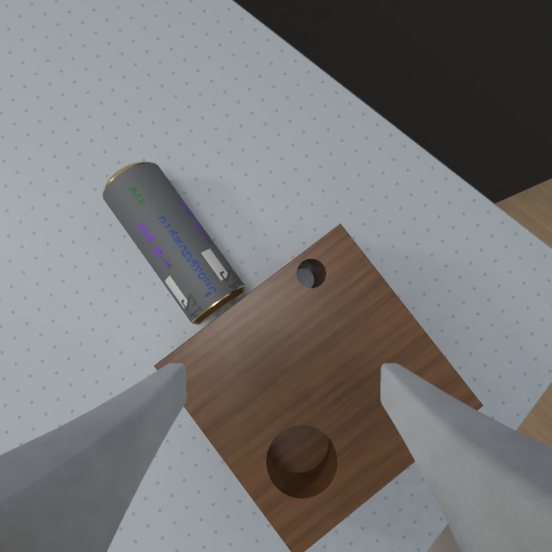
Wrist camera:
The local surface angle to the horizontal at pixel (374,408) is 0 deg.
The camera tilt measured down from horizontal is 86 deg.
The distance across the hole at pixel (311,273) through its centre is 0.02 metres.
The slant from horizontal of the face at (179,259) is 3 deg.
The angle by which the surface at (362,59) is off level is 90 deg.
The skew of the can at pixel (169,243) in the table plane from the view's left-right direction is 54 deg.
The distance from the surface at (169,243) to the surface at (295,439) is 0.18 metres.
